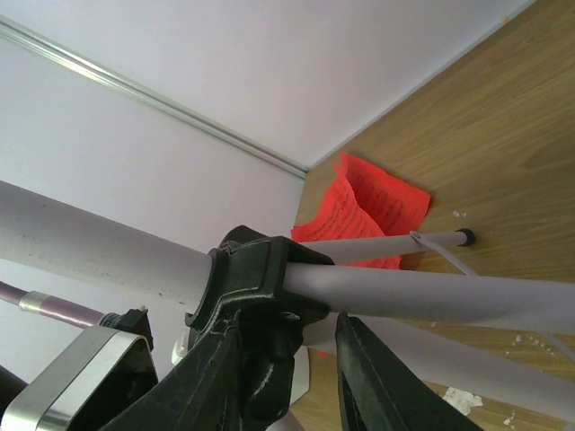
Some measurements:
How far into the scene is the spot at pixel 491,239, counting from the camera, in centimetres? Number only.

34.7

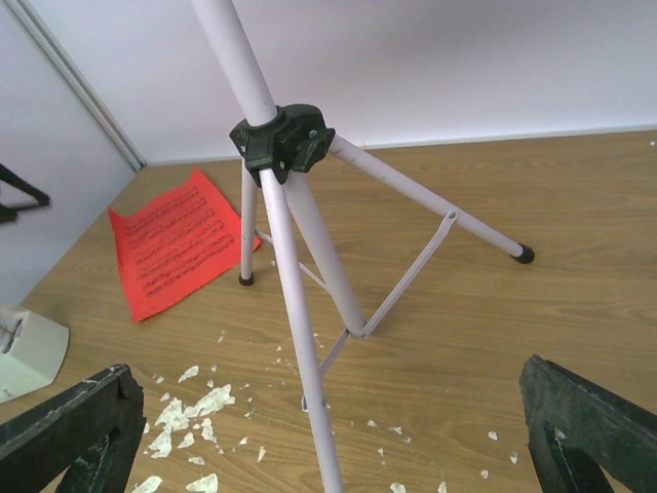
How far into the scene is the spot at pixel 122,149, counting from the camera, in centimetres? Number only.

89.7

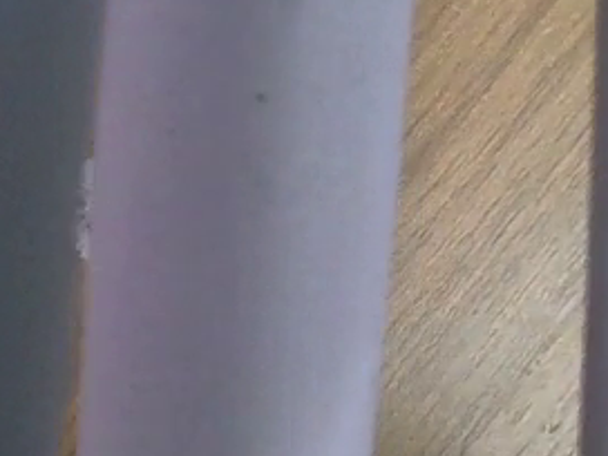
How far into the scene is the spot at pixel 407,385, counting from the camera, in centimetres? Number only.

11.0

